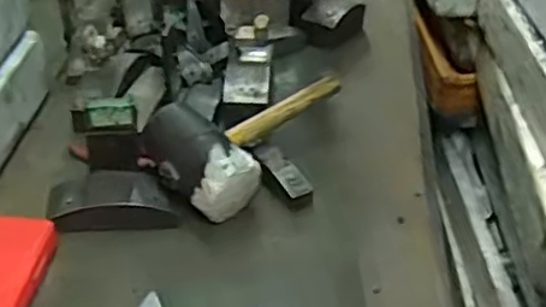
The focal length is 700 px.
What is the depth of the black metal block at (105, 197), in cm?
69.0
